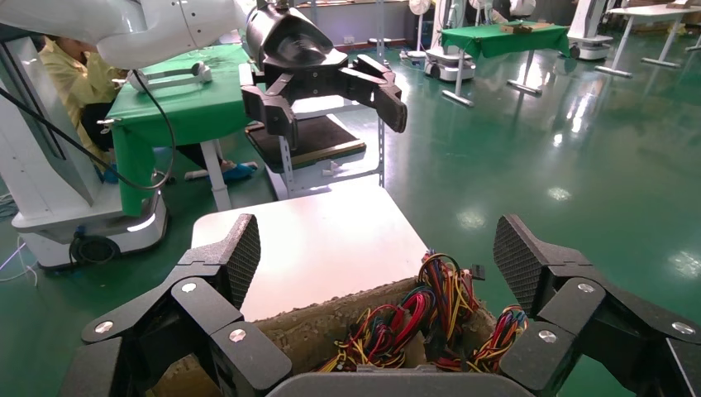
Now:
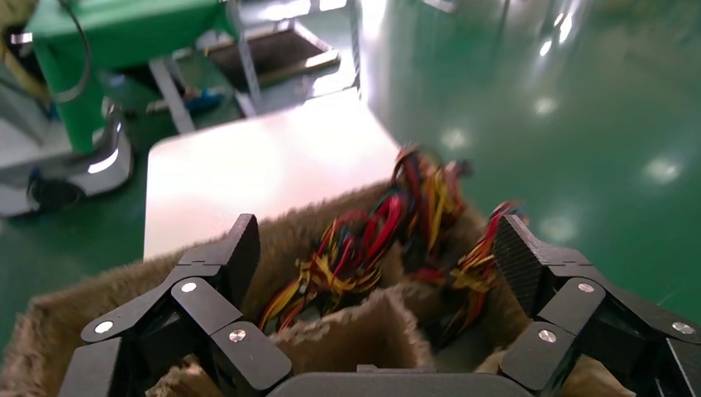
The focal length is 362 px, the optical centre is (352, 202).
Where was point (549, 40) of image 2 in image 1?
[560, 134]
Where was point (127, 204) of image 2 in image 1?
[155, 265]
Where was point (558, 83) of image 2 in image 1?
[570, 175]
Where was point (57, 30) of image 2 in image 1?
[133, 113]
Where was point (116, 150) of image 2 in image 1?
[155, 213]
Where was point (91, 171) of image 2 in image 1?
[129, 231]
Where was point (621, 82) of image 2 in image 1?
[631, 178]
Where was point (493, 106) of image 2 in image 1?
[508, 193]
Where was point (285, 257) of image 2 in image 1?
[326, 338]
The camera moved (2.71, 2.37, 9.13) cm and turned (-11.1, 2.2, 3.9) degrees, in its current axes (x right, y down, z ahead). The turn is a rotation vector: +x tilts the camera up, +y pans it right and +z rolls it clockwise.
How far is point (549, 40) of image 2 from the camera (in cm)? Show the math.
In image 1: (560, 134)
Lens distortion: small
Corrected for the turn = (560, 134) rotated by (11.1, -2.2, -3.9) degrees = (546, 46)
Parallax in y = 46 - 40 = 6 px, too small to triangulate
Depth by eye ~ 298.2 cm
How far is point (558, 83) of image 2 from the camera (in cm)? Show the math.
In image 1: (570, 175)
Lens distortion: small
Corrected for the turn = (570, 175) rotated by (11.1, -2.2, -3.9) degrees = (554, 89)
Parallax in y = 89 - 83 = 6 px, too small to triangulate
Depth by eye ~ 248.4 cm
